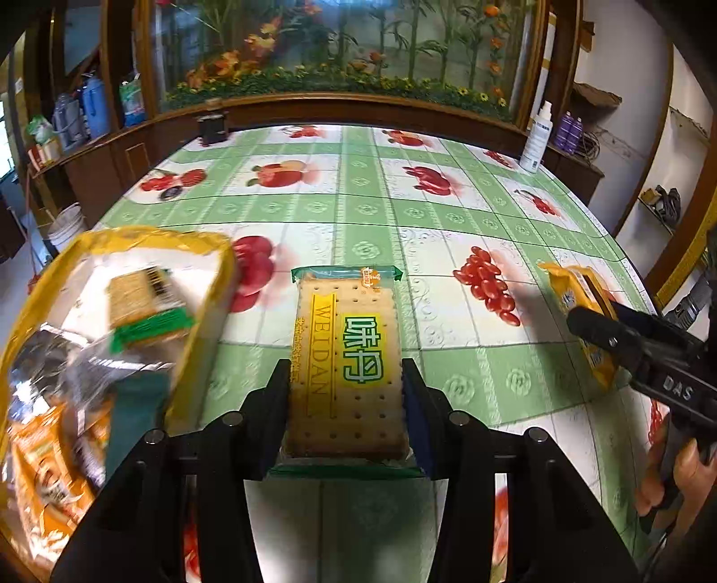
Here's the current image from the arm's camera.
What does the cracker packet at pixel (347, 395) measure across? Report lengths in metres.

0.045

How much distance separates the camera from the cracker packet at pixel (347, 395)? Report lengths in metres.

0.102

